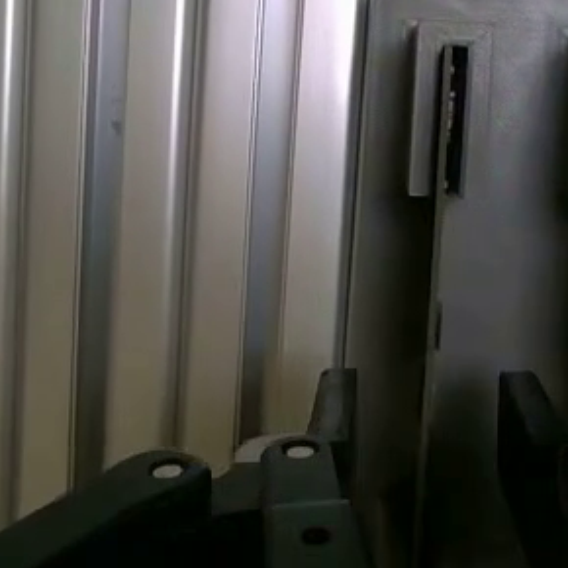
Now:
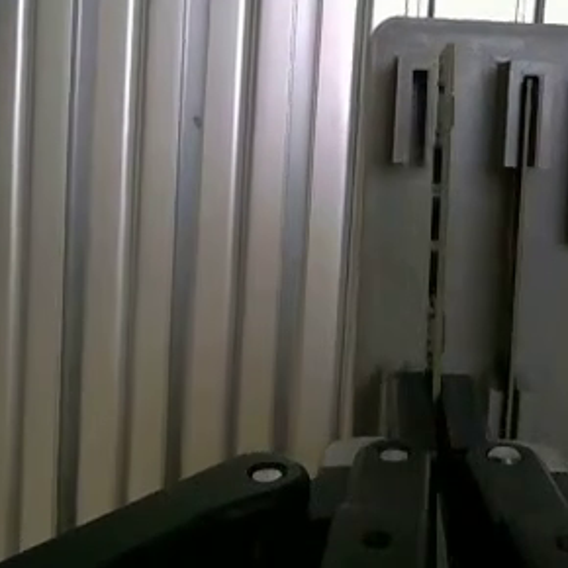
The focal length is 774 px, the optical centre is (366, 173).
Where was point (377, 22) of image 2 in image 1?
out of view
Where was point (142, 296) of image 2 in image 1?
[30, 381]
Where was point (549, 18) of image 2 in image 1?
out of view
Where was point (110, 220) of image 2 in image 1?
out of view
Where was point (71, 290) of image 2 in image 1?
out of view
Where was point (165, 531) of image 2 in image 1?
on the gripper
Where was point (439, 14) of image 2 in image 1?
out of view
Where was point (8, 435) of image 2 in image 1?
out of view
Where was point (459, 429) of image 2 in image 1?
on the gripper
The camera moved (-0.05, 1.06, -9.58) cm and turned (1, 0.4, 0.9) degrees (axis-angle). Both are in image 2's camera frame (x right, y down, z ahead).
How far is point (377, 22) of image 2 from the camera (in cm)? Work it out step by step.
In image 1: out of view, so can't triangulate
Depth by eye ≈ 27.6 cm
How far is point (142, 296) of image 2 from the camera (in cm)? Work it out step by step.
In image 1: (30, 381)
Lens distortion: small
Without the rotation = (30, 381) rotated by (-1, -0.4, -0.9) degrees = (25, 402)
Disparity in x = 25 - 142 = -117 px
Pixels from centre = 25 - 366 = -341 px
Depth = (focal length × move right - pixels from centre × move ahead) / disparity = (774 × (-0.05) - (-341) × (-9.58)) / (-117) = (-38.7 - 3266.78) / (-117) = -3305.48 / (-117) = 28.3 cm
